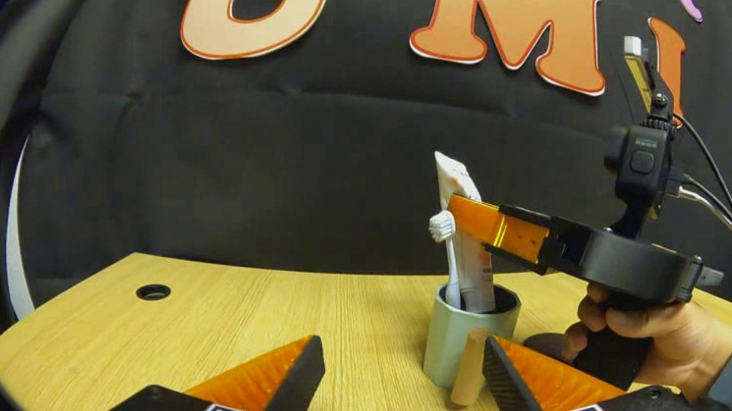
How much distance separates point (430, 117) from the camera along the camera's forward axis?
1.509 ft

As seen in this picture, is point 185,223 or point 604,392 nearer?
point 604,392

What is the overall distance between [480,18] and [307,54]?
11.46 inches

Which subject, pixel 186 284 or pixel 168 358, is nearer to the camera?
pixel 168 358

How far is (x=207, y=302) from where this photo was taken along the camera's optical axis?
15.62 inches

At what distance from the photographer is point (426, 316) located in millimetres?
410

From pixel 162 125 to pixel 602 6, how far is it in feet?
2.945

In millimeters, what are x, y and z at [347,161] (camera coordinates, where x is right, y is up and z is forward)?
(-29, 77, 479)

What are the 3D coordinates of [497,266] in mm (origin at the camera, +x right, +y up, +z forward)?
(255, -136, 563)

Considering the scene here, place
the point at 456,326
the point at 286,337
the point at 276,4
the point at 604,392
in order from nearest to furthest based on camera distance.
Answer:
1. the point at 604,392
2. the point at 456,326
3. the point at 286,337
4. the point at 276,4

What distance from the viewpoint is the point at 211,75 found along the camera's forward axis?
1.420 ft

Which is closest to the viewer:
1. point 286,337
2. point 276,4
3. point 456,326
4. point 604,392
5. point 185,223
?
point 604,392

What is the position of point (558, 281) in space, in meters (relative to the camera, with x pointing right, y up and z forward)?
(0.383, -0.175, 0.528)

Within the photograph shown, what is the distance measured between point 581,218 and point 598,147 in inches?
6.57

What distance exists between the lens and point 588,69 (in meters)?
0.421

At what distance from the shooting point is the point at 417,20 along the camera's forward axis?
410 mm

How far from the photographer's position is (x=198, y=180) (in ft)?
1.578

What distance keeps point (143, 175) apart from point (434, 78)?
540 mm

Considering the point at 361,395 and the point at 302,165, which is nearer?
the point at 361,395

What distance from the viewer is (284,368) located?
0.110 m

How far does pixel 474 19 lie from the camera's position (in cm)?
40.5

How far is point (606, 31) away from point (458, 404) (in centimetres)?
75.1

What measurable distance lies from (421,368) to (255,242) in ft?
1.179
